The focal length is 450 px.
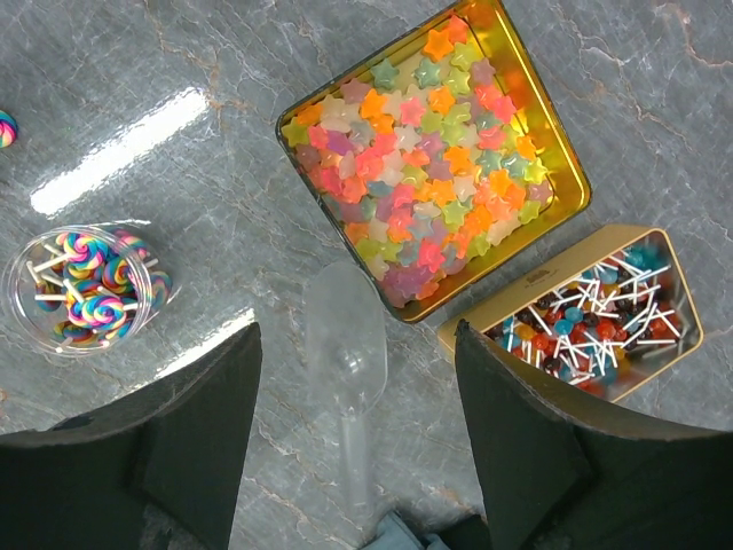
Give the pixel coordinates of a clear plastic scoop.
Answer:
(346,345)

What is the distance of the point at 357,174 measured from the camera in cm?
33.5

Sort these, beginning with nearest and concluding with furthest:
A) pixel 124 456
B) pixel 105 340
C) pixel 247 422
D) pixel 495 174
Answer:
pixel 124 456 → pixel 247 422 → pixel 105 340 → pixel 495 174

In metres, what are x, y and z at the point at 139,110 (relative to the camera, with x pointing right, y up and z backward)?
(-0.161, 0.118, -0.317)

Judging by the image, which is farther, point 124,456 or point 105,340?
point 105,340

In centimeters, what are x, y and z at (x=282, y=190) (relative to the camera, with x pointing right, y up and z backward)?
(-6.3, 6.5, -34.2)

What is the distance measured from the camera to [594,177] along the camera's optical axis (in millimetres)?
379

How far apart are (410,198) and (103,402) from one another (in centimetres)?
28.9

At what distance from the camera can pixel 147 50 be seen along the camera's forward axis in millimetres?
311

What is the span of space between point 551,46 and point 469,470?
0.371 m

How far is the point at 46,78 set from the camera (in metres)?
0.305

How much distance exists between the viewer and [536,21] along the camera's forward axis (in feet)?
1.143

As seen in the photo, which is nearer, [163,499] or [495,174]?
[163,499]

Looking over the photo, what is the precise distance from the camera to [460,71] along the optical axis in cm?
33.8

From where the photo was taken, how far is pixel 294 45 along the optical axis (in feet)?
1.067

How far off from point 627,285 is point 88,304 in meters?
0.413

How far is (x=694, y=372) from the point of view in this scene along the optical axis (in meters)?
0.431

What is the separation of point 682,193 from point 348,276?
30.6 cm
